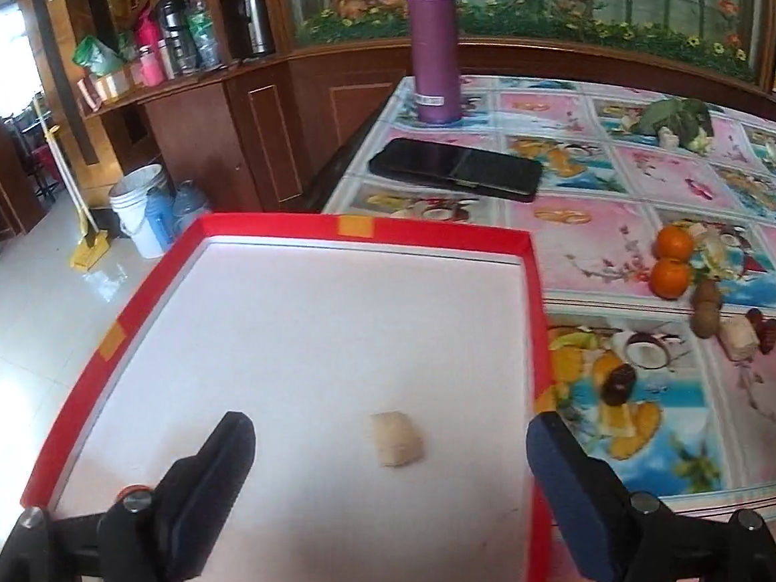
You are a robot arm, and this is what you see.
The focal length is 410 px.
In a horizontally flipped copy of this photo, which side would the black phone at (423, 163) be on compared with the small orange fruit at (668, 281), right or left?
Right.
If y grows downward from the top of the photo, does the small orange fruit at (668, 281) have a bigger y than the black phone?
Yes.
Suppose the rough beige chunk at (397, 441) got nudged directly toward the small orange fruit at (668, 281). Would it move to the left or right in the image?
Right.
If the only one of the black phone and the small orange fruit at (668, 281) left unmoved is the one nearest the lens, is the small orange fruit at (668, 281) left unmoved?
Yes.
